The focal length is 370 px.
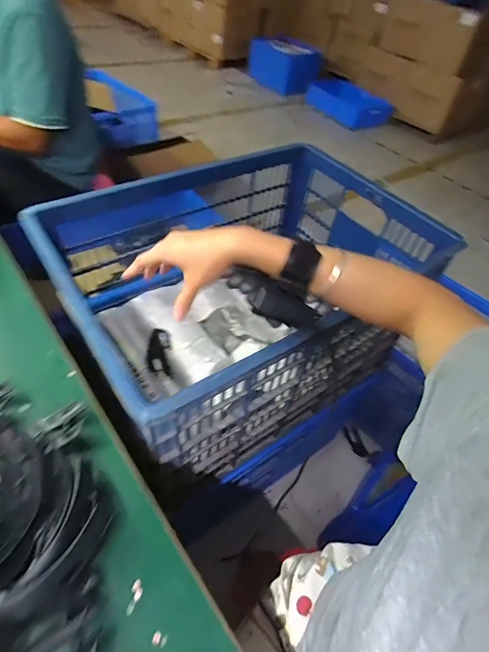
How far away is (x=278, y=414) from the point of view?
2.347 ft

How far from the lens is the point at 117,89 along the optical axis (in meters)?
1.857

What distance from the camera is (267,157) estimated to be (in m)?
0.824

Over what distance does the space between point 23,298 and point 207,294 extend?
0.437m

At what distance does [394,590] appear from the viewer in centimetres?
22.3

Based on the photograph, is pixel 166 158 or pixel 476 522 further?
pixel 166 158

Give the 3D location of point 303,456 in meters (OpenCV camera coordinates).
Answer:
(0.186, 0.412, 1.167)

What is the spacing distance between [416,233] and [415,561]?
68.3 centimetres

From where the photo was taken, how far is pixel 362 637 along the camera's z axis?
243 mm

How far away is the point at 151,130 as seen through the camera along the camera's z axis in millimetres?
2046

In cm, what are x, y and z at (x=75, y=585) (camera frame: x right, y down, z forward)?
(-14.9, 22.9, 32.6)

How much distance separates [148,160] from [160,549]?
2.039m

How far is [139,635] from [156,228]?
988 millimetres

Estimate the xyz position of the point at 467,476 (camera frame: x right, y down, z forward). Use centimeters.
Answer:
(11.4, 7.7, 18.9)

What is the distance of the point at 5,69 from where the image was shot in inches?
33.66

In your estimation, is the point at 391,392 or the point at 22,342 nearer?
the point at 22,342

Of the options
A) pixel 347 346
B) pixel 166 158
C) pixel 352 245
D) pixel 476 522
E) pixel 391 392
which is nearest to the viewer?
pixel 476 522

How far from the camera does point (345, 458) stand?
48.27 inches

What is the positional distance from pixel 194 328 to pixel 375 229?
1.539 feet

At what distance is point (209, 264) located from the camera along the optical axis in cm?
39.1

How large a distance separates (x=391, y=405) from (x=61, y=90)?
3.994 feet

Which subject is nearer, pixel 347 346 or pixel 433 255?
pixel 347 346

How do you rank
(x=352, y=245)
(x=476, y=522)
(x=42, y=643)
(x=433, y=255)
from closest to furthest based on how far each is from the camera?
(x=476, y=522) → (x=42, y=643) → (x=433, y=255) → (x=352, y=245)
